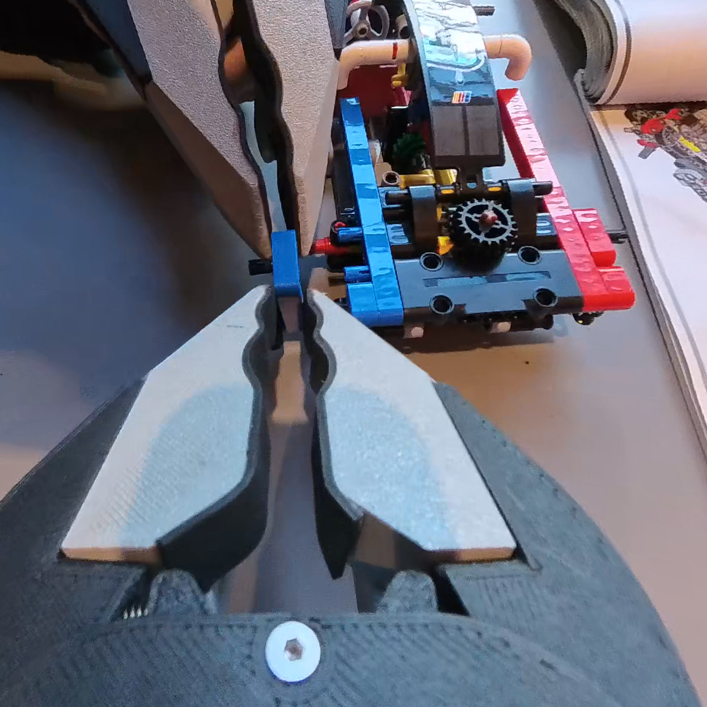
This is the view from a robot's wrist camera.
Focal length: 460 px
how far away is the black pin near column 258, row 266 from the camera in this shot
Measure in cm. Number only.
16.0
Say how far the black pin near column 258, row 266 is from the point at column 673, row 504. Measure in cm. Number only.
16.8
between the model near column 483, row 241 and the point at column 466, row 393 which is further from camera
point at column 466, row 393
Depth-wise, which is further back, the point at column 680, row 368 or the point at column 144, row 37?
point at column 680, row 368
What's the distance from my viewpoint to the point at column 321, row 230, in cm? Number only.
20.8
Judging from the image, how far is the model near column 483, row 241 from the point at column 144, row 37, in cm? Number only.
11.9
